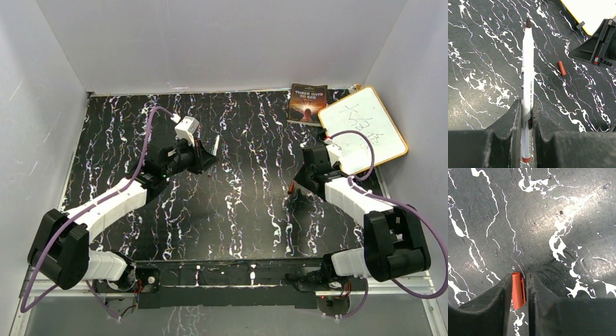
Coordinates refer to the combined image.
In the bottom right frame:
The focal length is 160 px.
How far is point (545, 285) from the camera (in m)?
0.18
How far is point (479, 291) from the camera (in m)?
0.21
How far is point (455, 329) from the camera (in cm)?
4.7
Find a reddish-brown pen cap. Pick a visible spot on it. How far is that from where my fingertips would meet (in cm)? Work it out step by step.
Where the fingertips would meet: at (519, 276), depth ≈ 14.9 cm
Reddish-brown pen cap: at (518, 289), depth ≈ 18.1 cm
Forward = object depth - fingertip depth = 18.1 - 14.9 = 3.2 cm
Right of the fingertips ≈ -0.3 cm
Down from the fingertips ≈ 1.9 cm
Total distance = sqrt(forward^2 + right^2 + down^2) = sqrt(3.2^2 + (-0.3)^2 + 1.9^2) = 3.7 cm
